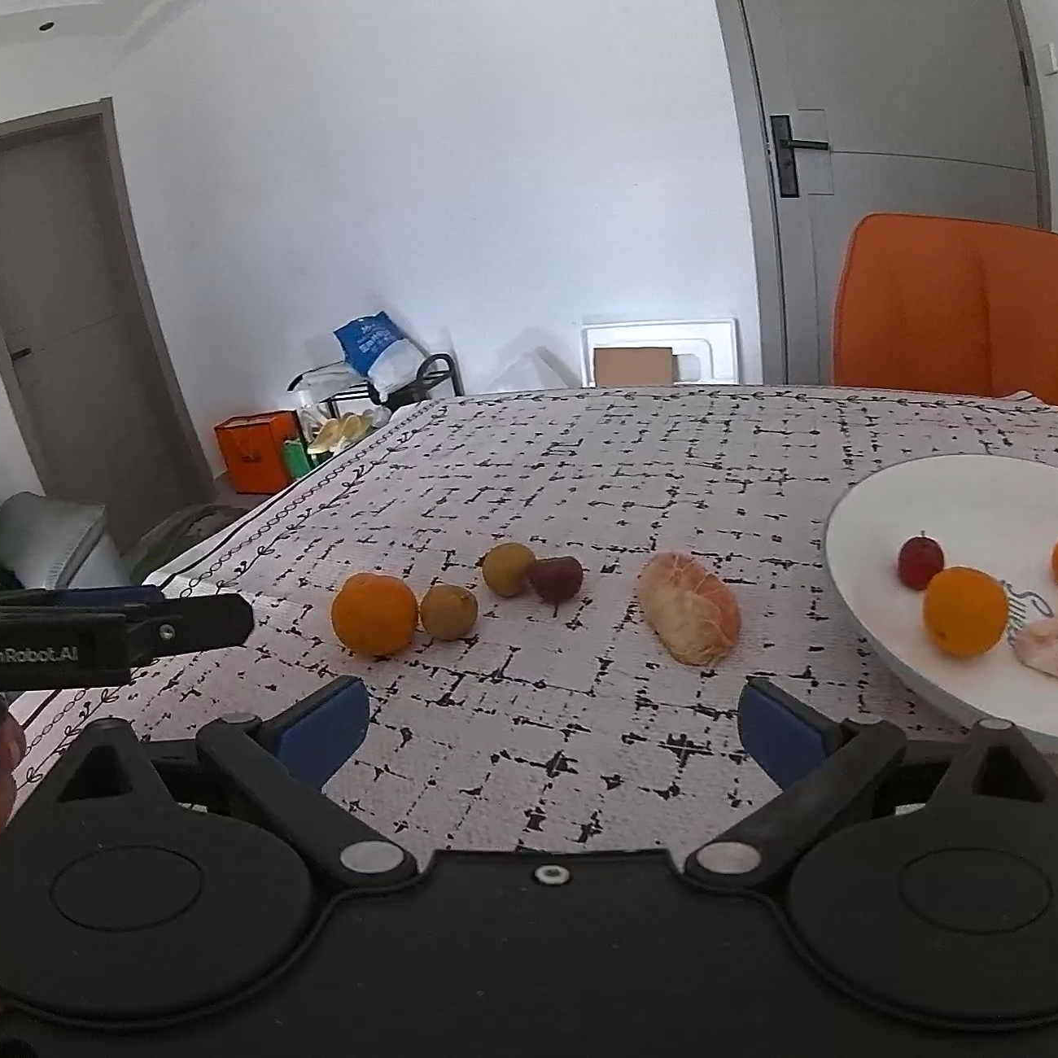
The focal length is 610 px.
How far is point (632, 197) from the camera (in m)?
1.51
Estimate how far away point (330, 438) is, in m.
2.10
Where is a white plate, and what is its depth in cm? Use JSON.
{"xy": [998, 516], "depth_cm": 25.7}
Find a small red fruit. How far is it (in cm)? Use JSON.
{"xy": [921, 560], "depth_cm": 23.8}
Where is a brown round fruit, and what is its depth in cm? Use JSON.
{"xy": [555, 578], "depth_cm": 28.9}
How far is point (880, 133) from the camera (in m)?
1.14
